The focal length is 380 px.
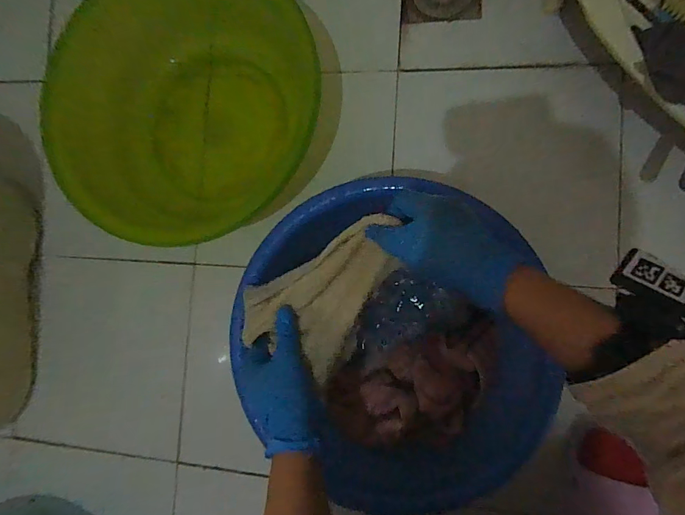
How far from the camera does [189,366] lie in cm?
60.8

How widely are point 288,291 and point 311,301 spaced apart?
2.8 centimetres

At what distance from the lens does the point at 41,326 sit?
2.193ft

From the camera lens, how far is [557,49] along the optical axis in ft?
1.70

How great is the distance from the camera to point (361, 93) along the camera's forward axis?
1.894 feet

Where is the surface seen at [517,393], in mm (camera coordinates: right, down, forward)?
(197, 152, 423)

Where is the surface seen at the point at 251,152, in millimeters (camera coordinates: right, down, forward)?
(-144, -168, 618)

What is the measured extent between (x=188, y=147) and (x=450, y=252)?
0.45 metres

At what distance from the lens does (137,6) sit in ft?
1.88

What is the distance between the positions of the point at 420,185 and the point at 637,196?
311 millimetres

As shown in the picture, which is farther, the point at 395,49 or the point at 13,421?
the point at 13,421

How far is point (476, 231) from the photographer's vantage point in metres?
0.42

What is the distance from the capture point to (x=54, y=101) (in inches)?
22.29

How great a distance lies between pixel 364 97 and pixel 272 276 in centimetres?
31.7

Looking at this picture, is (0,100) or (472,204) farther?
(0,100)

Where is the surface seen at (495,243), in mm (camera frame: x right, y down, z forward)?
(167, -16, 412)

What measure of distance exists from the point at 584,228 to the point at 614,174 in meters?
0.08

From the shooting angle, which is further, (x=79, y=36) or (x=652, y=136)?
(x=79, y=36)

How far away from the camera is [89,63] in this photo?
22.79 inches

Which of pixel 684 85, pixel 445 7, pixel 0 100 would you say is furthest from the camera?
pixel 0 100

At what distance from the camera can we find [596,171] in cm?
50.3

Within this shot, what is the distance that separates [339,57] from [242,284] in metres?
0.38

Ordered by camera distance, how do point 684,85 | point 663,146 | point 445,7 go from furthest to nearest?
point 445,7
point 663,146
point 684,85
